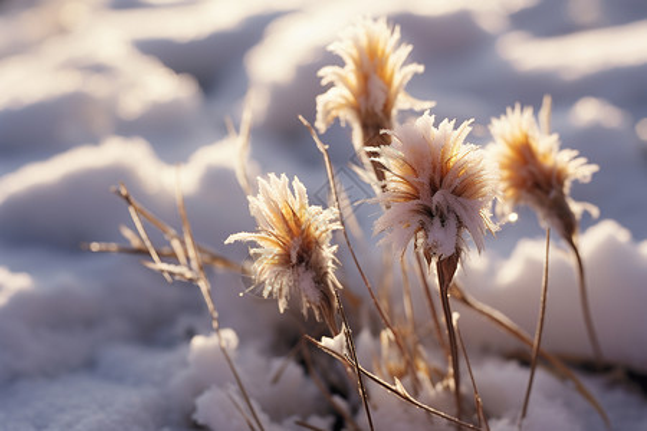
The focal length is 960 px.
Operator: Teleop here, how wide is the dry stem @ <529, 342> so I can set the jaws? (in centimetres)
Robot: 0.2
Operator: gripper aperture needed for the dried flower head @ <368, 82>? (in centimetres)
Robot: 2.7
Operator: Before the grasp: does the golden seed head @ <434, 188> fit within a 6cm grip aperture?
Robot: Yes.
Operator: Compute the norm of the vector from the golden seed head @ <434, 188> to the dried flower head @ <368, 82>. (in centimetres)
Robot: 4.2
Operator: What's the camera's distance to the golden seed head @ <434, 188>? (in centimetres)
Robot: 18.7
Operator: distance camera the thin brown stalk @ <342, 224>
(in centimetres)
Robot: 19.9
